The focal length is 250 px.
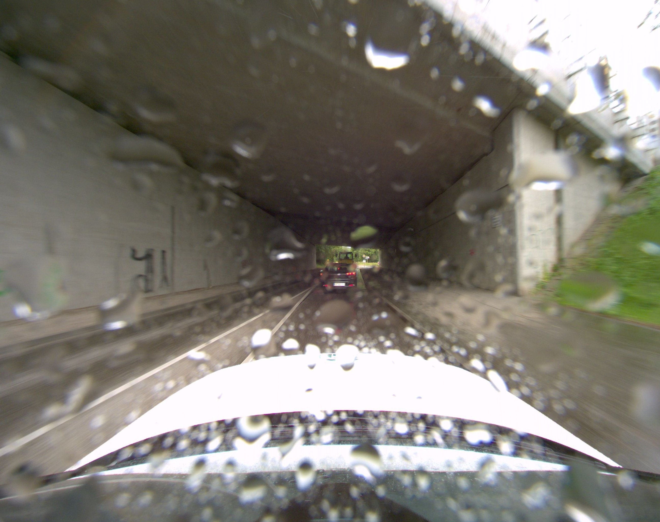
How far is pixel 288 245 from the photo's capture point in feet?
100

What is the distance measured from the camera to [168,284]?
36.4ft

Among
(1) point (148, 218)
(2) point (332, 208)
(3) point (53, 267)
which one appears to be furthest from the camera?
(2) point (332, 208)

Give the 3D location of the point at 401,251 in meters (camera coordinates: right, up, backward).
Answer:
(8.29, 0.91, -30.64)

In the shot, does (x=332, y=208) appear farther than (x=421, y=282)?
Yes

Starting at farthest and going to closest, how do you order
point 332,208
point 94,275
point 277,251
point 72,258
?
point 277,251 → point 332,208 → point 94,275 → point 72,258

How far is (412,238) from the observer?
2463 centimetres

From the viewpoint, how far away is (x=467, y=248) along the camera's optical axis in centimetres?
1235

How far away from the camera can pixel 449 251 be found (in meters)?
14.8

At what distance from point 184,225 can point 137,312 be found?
21.0ft

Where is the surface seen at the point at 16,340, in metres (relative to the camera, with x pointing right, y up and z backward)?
(-5.89, -1.48, -4.58)

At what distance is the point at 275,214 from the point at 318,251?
32123 millimetres

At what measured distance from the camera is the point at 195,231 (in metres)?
13.1

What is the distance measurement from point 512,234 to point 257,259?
17.9m

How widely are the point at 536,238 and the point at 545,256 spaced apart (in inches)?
36.5

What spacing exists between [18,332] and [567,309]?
1268 cm

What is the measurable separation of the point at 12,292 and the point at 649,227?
19.3m

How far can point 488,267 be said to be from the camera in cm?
1040

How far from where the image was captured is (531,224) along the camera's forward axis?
8731 mm

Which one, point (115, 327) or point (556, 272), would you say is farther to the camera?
point (556, 272)

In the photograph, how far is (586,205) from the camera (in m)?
11.2

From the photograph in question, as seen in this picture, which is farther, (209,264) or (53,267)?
(209,264)

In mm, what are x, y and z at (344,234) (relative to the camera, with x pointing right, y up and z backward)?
(1477, 3926, -38793)
